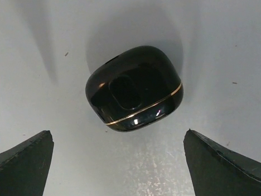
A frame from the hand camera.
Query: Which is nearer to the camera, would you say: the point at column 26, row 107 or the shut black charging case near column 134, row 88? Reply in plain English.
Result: Weighing the point at column 26, row 107 against the shut black charging case near column 134, row 88 for camera distance, the nearer is the shut black charging case near column 134, row 88.
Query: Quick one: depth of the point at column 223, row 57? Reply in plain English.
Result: The camera sees the point at column 223, row 57 at a depth of 5.6 inches.
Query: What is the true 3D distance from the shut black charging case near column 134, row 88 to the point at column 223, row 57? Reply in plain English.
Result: Measured in 3D, the distance from the shut black charging case near column 134, row 88 to the point at column 223, row 57 is 2.2 inches.
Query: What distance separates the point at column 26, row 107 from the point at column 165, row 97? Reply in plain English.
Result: Measured point to point, the point at column 26, row 107 and the point at column 165, row 97 are 4.0 inches apart.
